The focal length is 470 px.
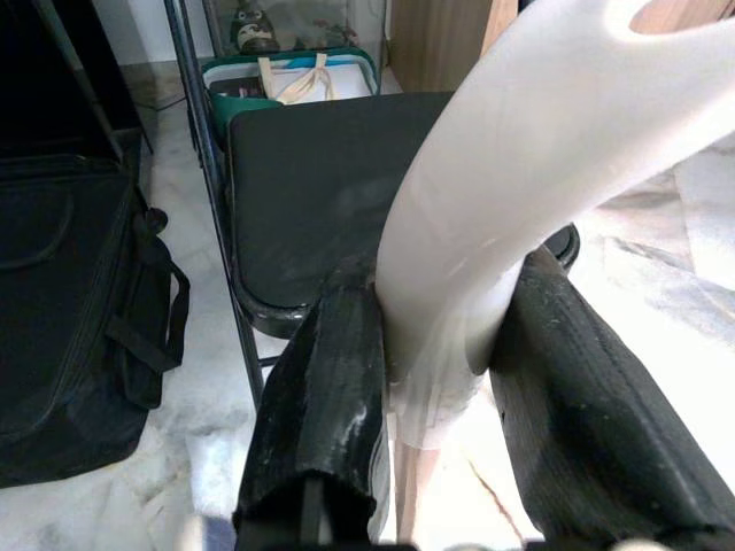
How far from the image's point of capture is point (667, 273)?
40.02 inches

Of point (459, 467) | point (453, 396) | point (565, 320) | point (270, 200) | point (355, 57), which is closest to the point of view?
point (565, 320)

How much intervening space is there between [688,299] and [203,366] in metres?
0.992

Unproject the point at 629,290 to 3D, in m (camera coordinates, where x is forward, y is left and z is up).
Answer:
(0.985, -0.550, -0.051)

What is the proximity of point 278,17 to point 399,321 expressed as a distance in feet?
4.291

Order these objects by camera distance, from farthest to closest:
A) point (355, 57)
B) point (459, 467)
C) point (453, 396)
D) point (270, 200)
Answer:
point (355, 57), point (459, 467), point (270, 200), point (453, 396)

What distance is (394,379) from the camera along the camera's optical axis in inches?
3.29

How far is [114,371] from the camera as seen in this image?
0.665m

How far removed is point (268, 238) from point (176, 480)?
1.586ft

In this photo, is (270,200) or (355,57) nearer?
(270,200)

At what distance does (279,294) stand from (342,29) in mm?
1002

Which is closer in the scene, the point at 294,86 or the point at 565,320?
the point at 565,320

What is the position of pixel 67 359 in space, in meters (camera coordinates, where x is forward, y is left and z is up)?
(0.586, 0.383, -0.118)

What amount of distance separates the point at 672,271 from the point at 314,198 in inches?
34.57

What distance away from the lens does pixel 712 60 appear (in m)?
0.066

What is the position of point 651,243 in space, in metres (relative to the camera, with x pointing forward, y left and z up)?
(1.066, -0.646, 0.053)

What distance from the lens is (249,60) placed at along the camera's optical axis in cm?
100.6

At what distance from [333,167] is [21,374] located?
18.22 inches

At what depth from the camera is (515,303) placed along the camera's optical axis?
67 millimetres

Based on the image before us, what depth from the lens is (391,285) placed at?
7.0cm

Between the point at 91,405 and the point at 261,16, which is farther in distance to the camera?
the point at 261,16

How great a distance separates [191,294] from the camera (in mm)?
951

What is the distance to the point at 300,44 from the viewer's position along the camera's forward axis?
1.233 meters
